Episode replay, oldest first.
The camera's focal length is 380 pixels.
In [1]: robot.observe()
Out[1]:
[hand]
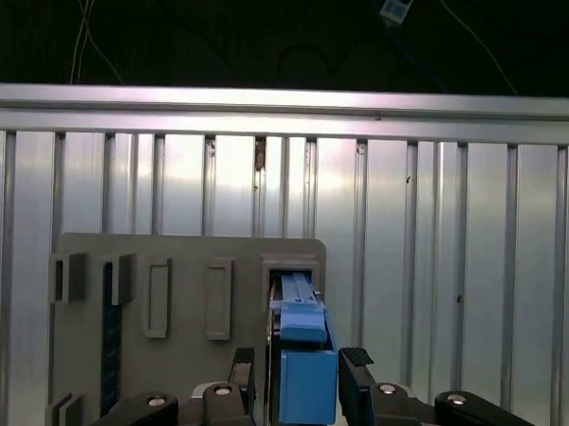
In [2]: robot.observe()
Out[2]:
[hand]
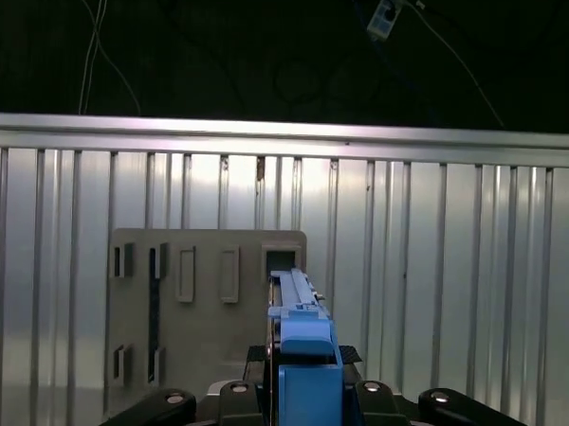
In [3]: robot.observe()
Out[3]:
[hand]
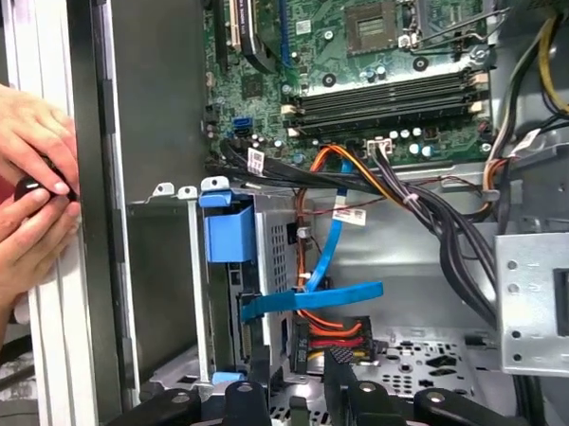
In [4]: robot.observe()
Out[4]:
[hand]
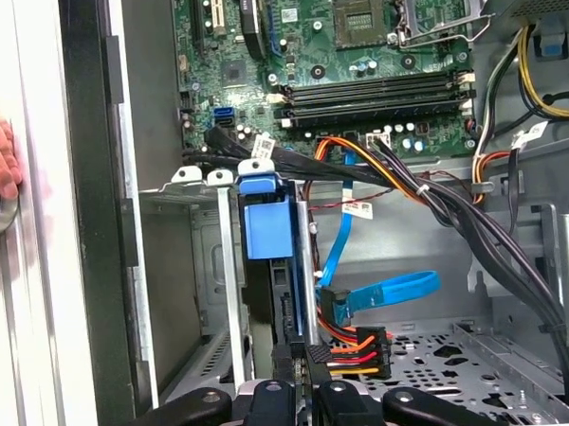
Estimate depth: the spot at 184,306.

29.1 cm

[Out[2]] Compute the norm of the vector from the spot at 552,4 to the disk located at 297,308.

163.0 cm

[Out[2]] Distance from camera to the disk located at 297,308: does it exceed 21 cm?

no

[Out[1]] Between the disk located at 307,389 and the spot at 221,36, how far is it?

117.8 cm

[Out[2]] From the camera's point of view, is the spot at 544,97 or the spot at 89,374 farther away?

the spot at 544,97

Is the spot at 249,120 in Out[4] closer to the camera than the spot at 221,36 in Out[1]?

yes

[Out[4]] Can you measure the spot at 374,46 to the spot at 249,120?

12.1 cm

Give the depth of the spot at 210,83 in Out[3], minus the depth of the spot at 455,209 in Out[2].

-5.7 cm

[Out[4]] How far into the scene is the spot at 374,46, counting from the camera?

31.7 cm

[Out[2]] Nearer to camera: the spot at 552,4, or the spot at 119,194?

the spot at 119,194

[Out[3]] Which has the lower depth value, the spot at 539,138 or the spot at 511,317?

the spot at 511,317

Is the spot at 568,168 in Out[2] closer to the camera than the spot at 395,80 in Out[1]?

yes

